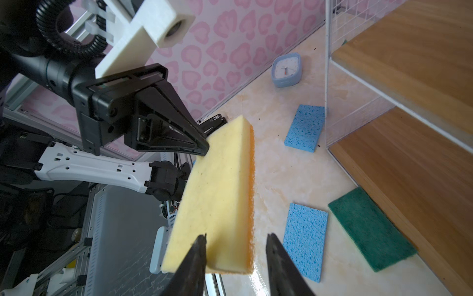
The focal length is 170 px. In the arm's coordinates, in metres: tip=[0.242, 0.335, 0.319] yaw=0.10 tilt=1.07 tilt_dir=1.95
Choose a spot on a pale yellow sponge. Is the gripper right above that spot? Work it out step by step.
Pale yellow sponge: at (215, 207)
Where the gripper would land: (235, 243)
Gap right in the image ≈ -0.017 m
Gap up in the image ≈ 0.021 m
Image right, in the arm's axes = (cos(yaw), sin(yaw)) = (cos(0.10), sin(0.10)) = (0.995, 0.100)
Image up, in the arm's axes = (-sin(yaw), cos(yaw)) = (-0.100, 0.995)
Move = gap right × image right + gap up × image up = -0.017 × (0.995, 0.100) + 0.021 × (-0.100, 0.995) = (-0.019, 0.019) m
Target = tip + move = (0.242, 0.335) + (-0.019, 0.019) = (0.223, 0.354) m
Distance to move = √((-0.019)² + 0.019²) = 0.027 m
Lined up (within 0.02 m)? 0.027 ≥ 0.02, so no
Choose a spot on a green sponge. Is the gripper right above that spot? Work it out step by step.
Green sponge: at (383, 245)
Where the gripper would land: (235, 243)
Gap right in the image ≈ 0.130 m
Gap up in the image ≈ 0.010 m
Image right, in the arm's axes = (cos(yaw), sin(yaw)) = (cos(0.10), sin(0.10)) = (0.995, 0.100)
Image up, in the arm's axes = (-sin(yaw), cos(yaw)) = (-0.100, 0.995)
Move = gap right × image right + gap up × image up = 0.130 × (0.995, 0.100) + 0.010 × (-0.100, 0.995) = (0.128, 0.023) m
Target = tip + move = (0.242, 0.335) + (0.128, 0.023) = (0.370, 0.358) m
Distance to move = √(0.128² + 0.023²) = 0.130 m
Lined up (within 0.02 m)? 0.130 ≥ 0.02, so no
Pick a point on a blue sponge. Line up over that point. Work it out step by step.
Blue sponge: at (306, 225)
Where the gripper would land: (235, 243)
Gap right in the image ≈ 0.016 m
Gap up in the image ≈ 0.045 m
Image right, in the arm's axes = (cos(yaw), sin(yaw)) = (cos(0.10), sin(0.10)) = (0.995, 0.100)
Image up, in the arm's axes = (-sin(yaw), cos(yaw)) = (-0.100, 0.995)
Move = gap right × image right + gap up × image up = 0.016 × (0.995, 0.100) + 0.045 × (-0.100, 0.995) = (0.011, 0.046) m
Target = tip + move = (0.242, 0.335) + (0.011, 0.046) = (0.253, 0.381) m
Distance to move = √(0.011² + 0.046²) = 0.047 m
Lined up to begin with (within 0.02 m)? 0.047 ≥ 0.02, so no
